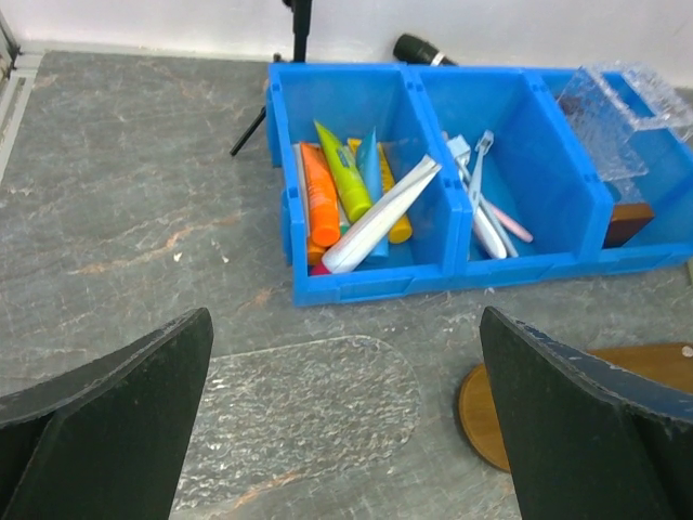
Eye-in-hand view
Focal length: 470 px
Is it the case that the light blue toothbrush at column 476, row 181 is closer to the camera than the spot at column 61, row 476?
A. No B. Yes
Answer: A.
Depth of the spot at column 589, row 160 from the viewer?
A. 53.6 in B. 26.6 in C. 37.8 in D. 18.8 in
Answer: D.
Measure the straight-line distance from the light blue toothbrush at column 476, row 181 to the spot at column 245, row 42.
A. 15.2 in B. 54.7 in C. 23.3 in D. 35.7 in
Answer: A.
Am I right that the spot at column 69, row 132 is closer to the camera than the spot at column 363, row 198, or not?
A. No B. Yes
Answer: A.
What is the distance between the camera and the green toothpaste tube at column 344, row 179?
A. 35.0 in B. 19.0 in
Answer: B.
